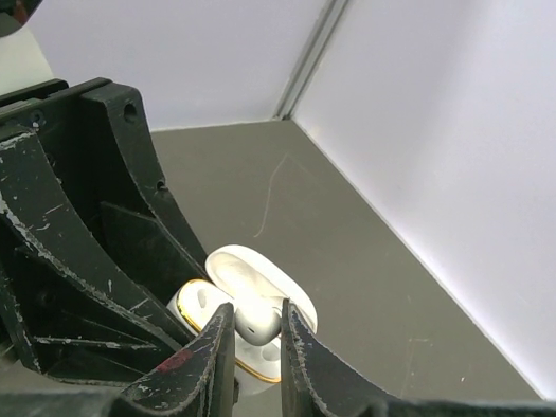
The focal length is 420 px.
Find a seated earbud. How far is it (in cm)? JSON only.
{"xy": [256, 320], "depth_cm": 15.5}
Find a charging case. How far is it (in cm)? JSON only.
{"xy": [240, 272], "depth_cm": 16.7}
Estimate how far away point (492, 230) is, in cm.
65.1
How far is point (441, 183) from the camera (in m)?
0.693
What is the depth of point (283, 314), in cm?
13.5
